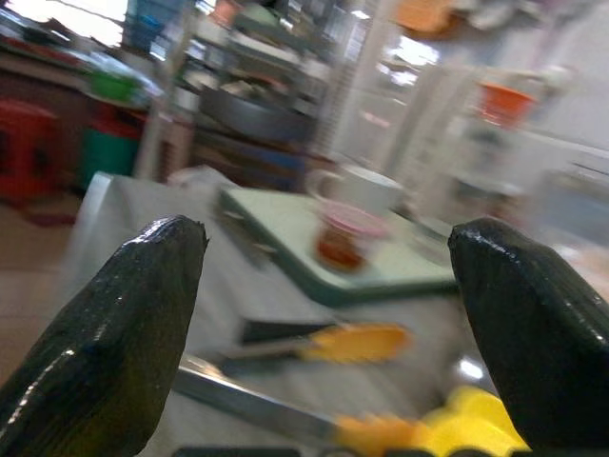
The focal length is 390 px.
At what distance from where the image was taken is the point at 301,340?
0.28 metres

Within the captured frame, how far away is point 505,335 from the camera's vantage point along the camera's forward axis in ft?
0.25

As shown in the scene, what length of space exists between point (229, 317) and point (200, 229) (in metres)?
0.22

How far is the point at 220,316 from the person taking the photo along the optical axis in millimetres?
304

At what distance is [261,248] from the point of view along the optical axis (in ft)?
1.41

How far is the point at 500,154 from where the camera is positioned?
50.4 cm

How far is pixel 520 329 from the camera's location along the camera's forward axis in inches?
2.84

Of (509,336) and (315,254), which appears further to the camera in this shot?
(315,254)

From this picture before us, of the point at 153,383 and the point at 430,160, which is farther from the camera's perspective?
the point at 430,160

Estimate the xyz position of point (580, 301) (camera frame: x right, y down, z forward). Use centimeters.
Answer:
(4.5, 1.3, 6.3)

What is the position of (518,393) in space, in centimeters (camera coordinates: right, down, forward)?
(4.1, 3.3, 7.4)

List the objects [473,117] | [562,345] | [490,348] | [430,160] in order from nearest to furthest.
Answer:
[562,345] → [490,348] → [473,117] → [430,160]

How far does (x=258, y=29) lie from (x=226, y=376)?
1.15 m

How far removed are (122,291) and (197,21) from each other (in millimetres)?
1250

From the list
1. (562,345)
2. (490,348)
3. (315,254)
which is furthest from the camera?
(315,254)

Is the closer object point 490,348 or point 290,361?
point 490,348

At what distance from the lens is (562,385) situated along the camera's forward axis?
2.47 inches

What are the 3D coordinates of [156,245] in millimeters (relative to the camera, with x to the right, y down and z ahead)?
(-30, 4, 76)

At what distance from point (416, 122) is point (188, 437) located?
88.7 centimetres

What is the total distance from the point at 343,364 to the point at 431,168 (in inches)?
27.04

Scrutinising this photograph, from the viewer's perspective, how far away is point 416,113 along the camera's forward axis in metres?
0.95

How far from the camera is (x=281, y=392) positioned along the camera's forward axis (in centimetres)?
24.4
